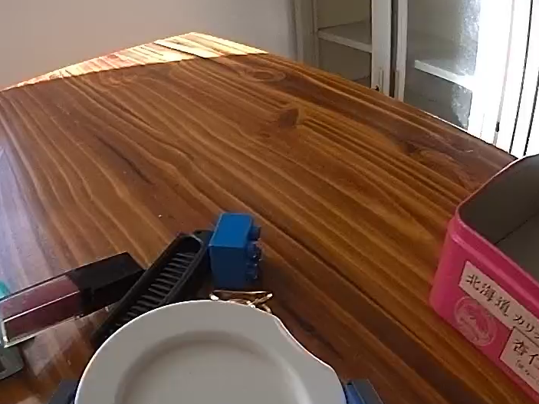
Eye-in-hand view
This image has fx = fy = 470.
<question>Splitting the photo down the middle, which half would be wrong to throw away if the black comb is needed, right or left?</question>
<answer>left</answer>
<question>When the wrist drifts right in the image from above the lip gloss tube, is it going away from or toward the blue brick @ (236, 248)?</question>
<answer>toward</answer>
<question>Exchanging the lip gloss tube with the black comb, does the black comb travel toward the image's left or right side?</question>
<answer>left</answer>
<question>Pulling the open pink tin @ (526, 321) toward the side edge of the photo it's farthest from: left or right?</question>
<answer>left</answer>
